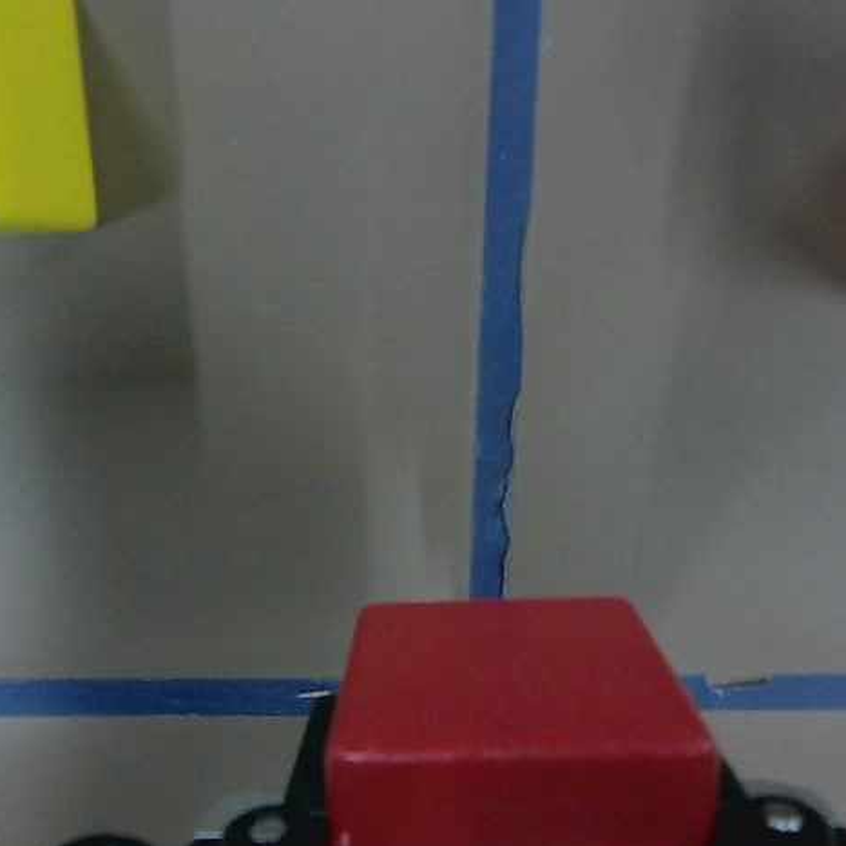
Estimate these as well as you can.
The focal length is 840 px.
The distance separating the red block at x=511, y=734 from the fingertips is 54 millimeters.
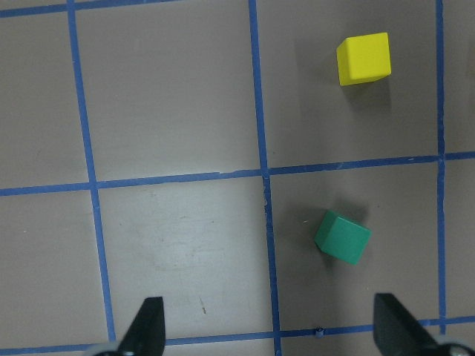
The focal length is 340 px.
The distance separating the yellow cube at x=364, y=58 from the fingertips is 352 millimeters.
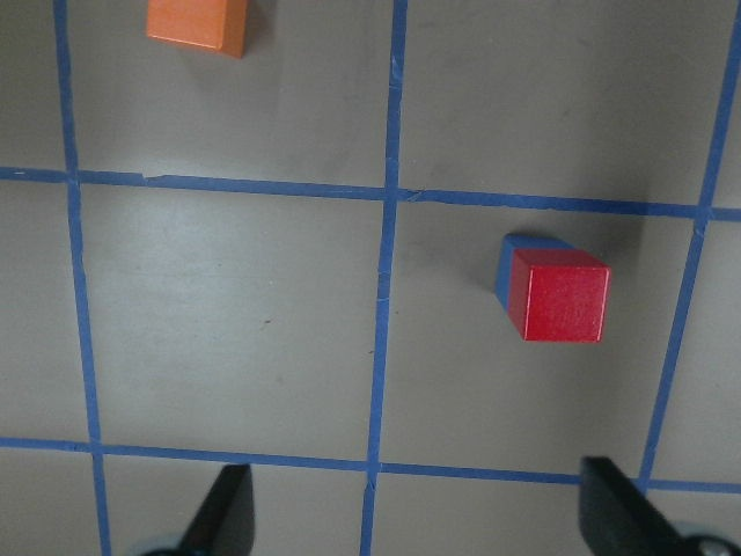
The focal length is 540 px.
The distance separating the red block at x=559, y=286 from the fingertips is 203 millimeters.
